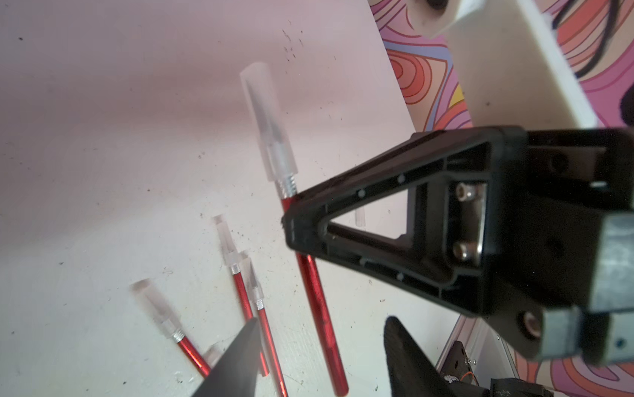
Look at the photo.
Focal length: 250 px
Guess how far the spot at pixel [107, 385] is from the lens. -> Around 17.9 centimeters.
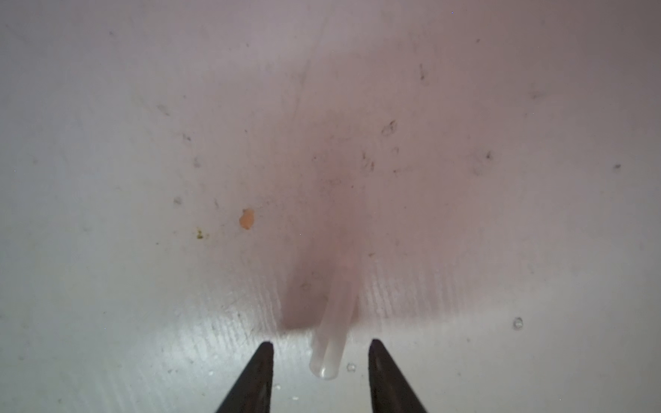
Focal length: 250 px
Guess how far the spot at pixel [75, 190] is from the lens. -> Around 9.0 centimeters.
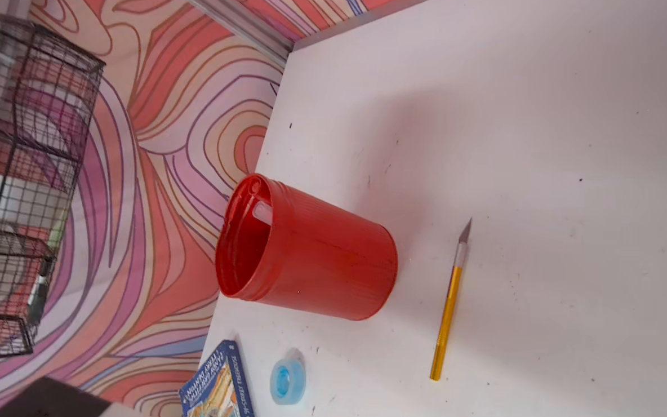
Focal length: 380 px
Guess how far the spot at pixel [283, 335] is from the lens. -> Around 50.1 centimeters.
